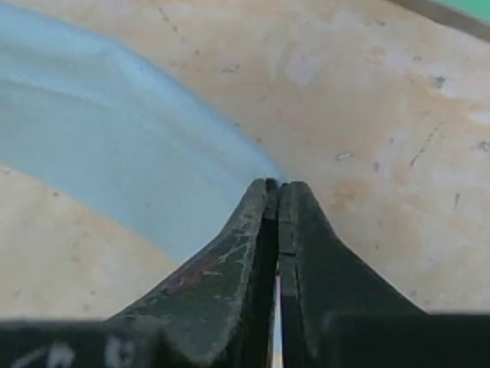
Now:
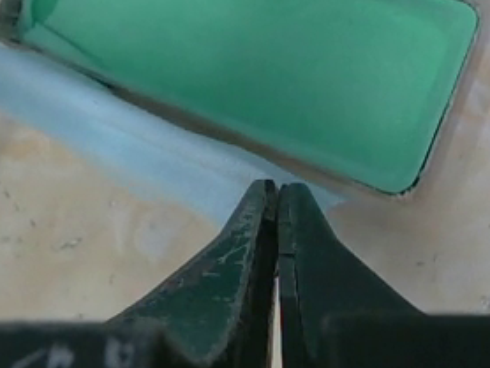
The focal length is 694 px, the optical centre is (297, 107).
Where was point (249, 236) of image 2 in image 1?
on the gripper
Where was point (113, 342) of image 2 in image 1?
on the gripper
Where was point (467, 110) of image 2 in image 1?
out of view
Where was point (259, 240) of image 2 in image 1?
on the gripper
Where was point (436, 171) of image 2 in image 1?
out of view
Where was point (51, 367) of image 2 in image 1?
on the gripper
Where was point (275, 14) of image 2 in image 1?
out of view
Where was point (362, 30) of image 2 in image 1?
out of view
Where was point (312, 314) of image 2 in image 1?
on the gripper
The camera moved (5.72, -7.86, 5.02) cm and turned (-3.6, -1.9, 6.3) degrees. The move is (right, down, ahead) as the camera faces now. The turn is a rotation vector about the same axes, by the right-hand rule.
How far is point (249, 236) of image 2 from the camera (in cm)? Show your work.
In image 1: it moves with the camera, so can't triangulate
Depth ~ 10.9 cm
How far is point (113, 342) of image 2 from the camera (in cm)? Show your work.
In image 1: it moves with the camera, so can't triangulate
Depth ~ 3.4 cm
